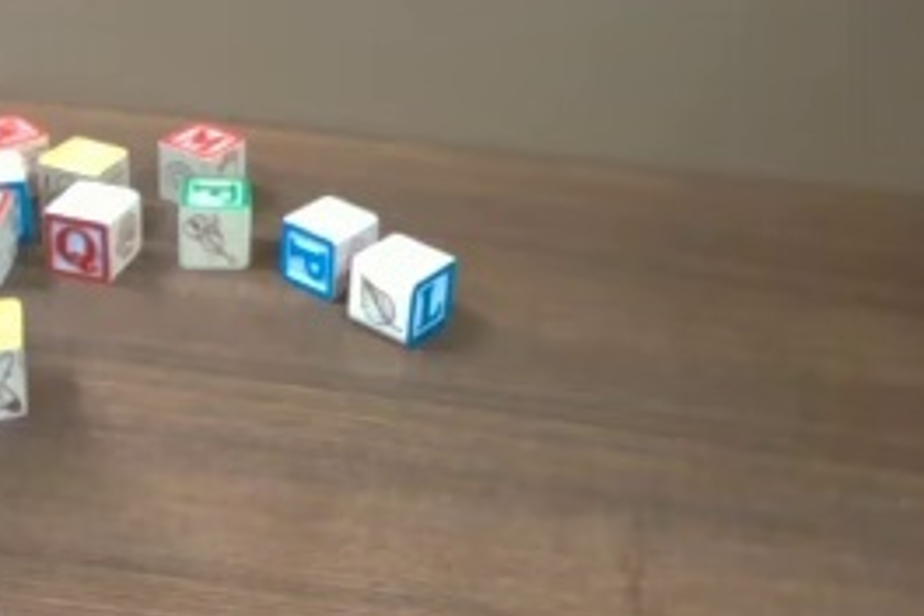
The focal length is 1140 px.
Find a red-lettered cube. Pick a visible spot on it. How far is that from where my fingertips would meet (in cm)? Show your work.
Where the fingertips would meet: at (438, 585), depth ≈ 9.5 cm
Red-lettered cube: at (96, 208), depth ≈ 47.3 cm
Forward = object depth - fingertip depth = 47.3 - 9.5 = 37.8 cm
Right of the fingertips ≈ -14.3 cm
Down from the fingertips ≈ -1.8 cm
Straight-line distance = sqrt(forward^2 + right^2 + down^2) = sqrt(37.8^2 + (-14.3)^2 + (-1.8)^2) = 40.5 cm
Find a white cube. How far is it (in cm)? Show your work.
Pixel: (400, 271)
Edges: (353, 263), (450, 312)
Size in the image = sqrt((450 - 353)^2 + (312 - 263)^2) = 109 px
Physical size ≈ 4.4 cm
Distance = focal length * physical size / size in the image = 1140 * 4.4 / 109 = 46.0 cm
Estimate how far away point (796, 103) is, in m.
0.628
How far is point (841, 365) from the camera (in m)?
0.476
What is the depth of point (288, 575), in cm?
33.9
